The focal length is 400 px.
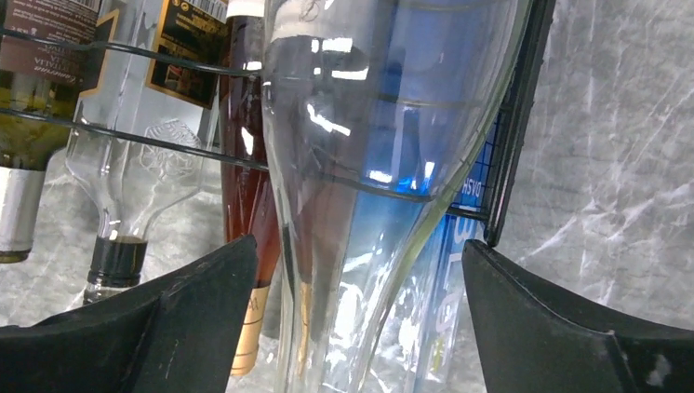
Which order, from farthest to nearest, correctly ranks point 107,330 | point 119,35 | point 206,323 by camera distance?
point 119,35 → point 206,323 → point 107,330

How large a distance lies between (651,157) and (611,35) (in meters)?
0.081

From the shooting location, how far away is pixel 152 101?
23.9 centimetres

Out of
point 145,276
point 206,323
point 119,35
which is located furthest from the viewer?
point 145,276

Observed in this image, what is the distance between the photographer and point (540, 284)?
0.310 feet

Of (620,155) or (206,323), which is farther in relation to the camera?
(620,155)

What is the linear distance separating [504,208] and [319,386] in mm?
87

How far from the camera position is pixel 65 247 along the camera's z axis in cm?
35.5

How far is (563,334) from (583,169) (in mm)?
220

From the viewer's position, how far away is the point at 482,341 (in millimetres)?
118

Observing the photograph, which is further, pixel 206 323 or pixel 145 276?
pixel 145 276

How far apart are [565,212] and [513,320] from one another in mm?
193

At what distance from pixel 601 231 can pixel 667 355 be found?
0.792ft

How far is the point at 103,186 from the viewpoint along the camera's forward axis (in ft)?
0.830

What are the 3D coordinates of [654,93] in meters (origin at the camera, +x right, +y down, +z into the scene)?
(0.192, -0.064, 0.237)

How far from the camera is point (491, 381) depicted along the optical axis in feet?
0.357

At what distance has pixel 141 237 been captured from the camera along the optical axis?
269mm

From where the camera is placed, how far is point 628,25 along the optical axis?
240 millimetres

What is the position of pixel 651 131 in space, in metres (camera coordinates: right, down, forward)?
(0.191, -0.041, 0.239)

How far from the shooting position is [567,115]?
0.824ft

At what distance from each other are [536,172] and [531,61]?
0.156m

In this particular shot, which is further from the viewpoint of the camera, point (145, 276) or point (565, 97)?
point (145, 276)

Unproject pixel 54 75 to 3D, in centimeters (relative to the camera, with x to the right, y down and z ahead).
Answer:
(-19.1, -7.9, 27.5)
